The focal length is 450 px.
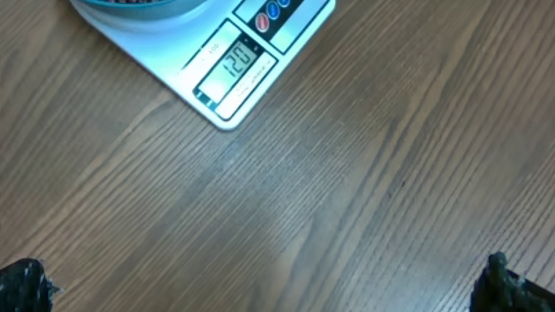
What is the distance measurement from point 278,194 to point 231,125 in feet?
0.223

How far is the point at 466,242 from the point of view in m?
0.377

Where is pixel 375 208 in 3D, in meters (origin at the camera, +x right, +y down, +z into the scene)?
(0.081, 0.043, 0.374)

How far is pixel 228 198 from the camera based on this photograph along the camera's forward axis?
0.364 m

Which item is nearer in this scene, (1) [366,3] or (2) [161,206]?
(2) [161,206]

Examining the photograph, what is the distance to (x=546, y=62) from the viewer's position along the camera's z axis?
0.401 meters

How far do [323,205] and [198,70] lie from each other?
0.489 feet

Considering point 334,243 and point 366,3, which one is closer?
point 334,243

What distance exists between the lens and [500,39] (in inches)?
15.76

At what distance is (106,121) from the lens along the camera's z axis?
0.362 metres

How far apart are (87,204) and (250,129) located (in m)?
0.144

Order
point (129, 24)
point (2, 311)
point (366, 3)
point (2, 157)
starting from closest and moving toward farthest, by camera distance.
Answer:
point (2, 311), point (129, 24), point (2, 157), point (366, 3)

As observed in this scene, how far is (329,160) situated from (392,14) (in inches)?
5.70

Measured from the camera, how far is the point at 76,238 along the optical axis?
0.351 metres

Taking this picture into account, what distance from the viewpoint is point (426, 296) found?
369 mm

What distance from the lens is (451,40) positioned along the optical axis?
1.301 ft

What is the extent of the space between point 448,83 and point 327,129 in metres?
0.117

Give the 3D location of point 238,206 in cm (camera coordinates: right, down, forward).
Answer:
(-3.2, 4.1, 36.4)

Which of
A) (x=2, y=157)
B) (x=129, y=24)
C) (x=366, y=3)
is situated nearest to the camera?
(x=129, y=24)

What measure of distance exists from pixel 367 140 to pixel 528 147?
142mm

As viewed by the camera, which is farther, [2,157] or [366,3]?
[366,3]

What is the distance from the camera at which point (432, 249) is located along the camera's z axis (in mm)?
374

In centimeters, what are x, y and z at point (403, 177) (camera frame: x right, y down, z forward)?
(10.5, 1.8, 37.9)
